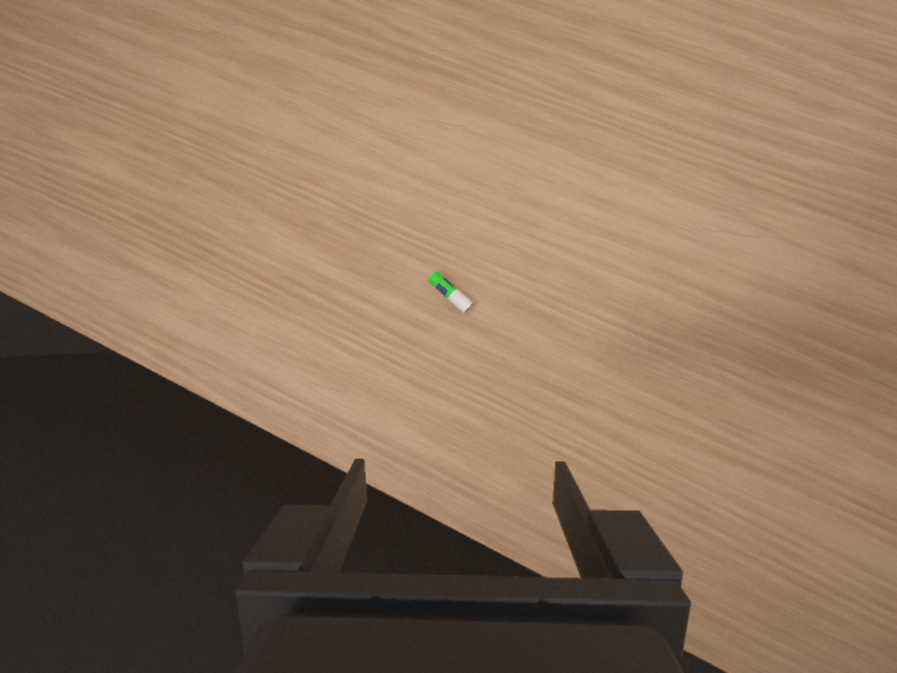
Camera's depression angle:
83 degrees
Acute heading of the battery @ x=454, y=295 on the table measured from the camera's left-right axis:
42 degrees
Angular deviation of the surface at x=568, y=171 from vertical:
90 degrees
